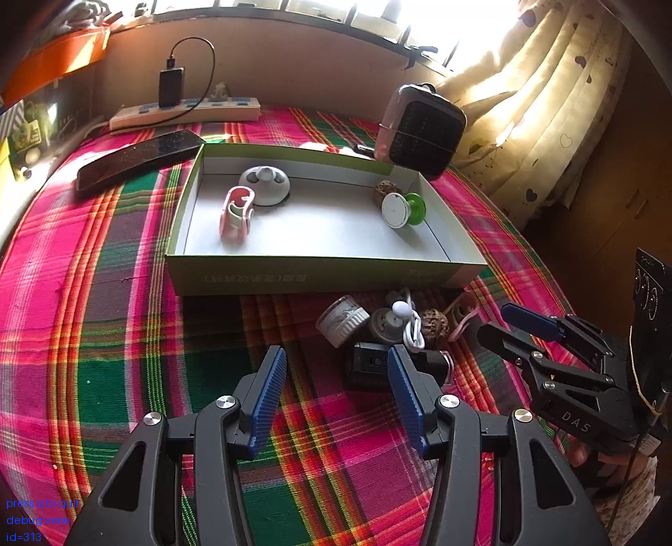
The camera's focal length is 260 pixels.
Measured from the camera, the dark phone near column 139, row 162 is 18.7 centimeters away.
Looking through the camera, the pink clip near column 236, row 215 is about 17.8 centimeters away.
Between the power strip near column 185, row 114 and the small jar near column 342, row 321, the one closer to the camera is the small jar.
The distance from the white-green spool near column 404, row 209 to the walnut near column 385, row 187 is 3.9 centimeters.
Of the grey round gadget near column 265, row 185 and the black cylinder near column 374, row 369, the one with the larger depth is the grey round gadget.
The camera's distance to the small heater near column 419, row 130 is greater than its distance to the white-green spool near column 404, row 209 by 6.4 centimeters.
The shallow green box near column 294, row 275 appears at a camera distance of 14.8 centimeters.
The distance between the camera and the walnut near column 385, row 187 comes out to 24.3 centimeters.
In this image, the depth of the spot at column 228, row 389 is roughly 11.7 centimeters.
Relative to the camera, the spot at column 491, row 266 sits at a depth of 27.3 centimeters.
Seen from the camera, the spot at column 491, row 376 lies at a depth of 17.2 centimeters.
